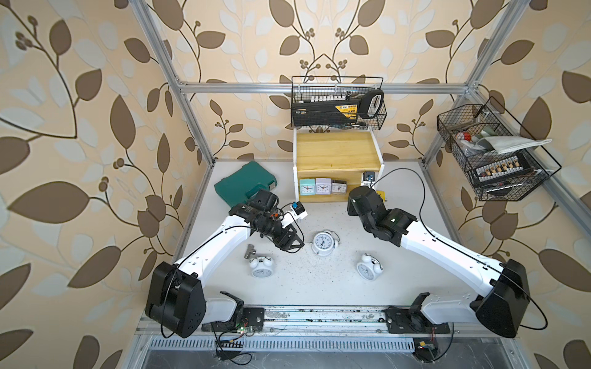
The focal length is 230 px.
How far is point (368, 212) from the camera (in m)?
0.59
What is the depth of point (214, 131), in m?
1.13
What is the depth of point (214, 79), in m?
0.94
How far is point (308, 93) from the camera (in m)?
0.93
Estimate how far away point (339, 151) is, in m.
0.80
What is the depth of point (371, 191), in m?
0.58
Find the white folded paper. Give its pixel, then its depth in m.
(500, 144), 0.648 m
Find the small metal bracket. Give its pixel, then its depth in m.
(250, 254), 0.895 m
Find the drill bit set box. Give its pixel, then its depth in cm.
(516, 166), 65.9 cm
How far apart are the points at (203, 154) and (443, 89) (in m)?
1.17
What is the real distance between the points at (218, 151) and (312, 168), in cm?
70.2
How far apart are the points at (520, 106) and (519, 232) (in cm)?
40.9
